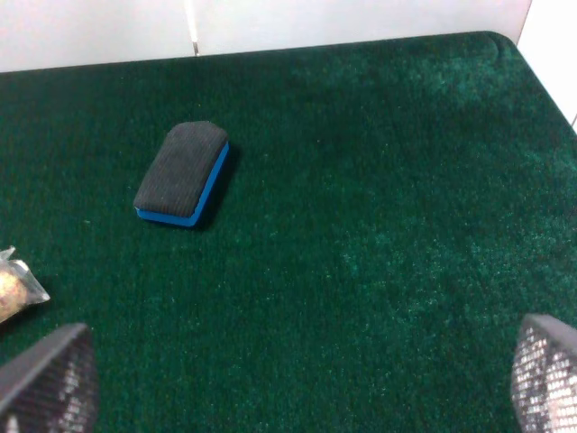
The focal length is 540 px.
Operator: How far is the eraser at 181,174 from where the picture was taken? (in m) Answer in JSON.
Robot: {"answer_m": 0.484}
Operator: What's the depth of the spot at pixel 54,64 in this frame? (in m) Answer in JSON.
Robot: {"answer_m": 0.649}
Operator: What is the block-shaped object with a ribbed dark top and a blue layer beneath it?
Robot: A board eraser
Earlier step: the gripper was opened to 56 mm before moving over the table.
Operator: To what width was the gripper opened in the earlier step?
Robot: 56 mm
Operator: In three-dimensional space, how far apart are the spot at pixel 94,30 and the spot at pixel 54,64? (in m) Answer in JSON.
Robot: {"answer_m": 0.070}
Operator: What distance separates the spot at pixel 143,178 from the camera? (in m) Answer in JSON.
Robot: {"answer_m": 0.487}
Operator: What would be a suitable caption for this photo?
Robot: A dark-topped eraser with a blue base and a clear packet lie on a dark green surface.
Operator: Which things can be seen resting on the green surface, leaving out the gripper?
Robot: An eraser and a clear packet
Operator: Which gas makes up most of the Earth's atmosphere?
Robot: Nitrogen makes up most of the Earth's atmosphere.
